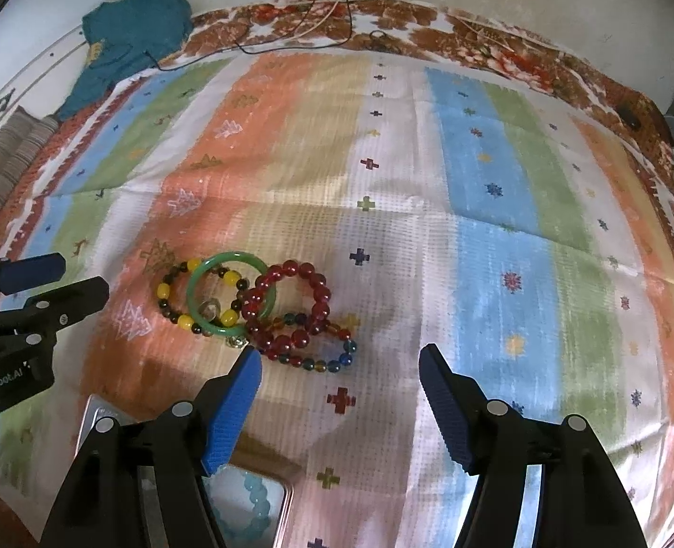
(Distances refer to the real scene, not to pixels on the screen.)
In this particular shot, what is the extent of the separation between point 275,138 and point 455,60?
46.4 cm

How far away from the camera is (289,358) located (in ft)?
0.67

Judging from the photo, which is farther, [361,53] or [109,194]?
[361,53]

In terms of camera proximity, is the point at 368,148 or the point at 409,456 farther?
the point at 368,148

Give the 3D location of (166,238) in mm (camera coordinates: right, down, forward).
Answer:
(-170, -36, 254)

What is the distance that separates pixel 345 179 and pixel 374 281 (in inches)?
4.49

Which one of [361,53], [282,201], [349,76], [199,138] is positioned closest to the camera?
[282,201]

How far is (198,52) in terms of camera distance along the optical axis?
0.51 m

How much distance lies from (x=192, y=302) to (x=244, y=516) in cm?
17.0

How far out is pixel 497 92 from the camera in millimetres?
411

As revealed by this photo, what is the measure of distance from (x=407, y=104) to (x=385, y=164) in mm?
150

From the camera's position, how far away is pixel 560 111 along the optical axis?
41.3cm

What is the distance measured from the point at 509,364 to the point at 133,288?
340 mm

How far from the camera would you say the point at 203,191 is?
0.28m

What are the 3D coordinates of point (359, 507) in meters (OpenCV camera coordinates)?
(0.014, 0.156, 0.148)

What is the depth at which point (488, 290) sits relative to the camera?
0.748ft

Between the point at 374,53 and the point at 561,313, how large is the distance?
0.55 metres

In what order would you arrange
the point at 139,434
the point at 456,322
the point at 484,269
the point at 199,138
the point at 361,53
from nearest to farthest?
the point at 139,434, the point at 456,322, the point at 484,269, the point at 199,138, the point at 361,53

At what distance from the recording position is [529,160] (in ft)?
1.04

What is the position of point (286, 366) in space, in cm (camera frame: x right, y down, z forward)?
(-3.8, 6.8, 20.5)

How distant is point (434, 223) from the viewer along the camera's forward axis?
0.841 ft

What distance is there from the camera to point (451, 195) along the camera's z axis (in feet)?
0.90

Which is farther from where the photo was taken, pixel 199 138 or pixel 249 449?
pixel 199 138
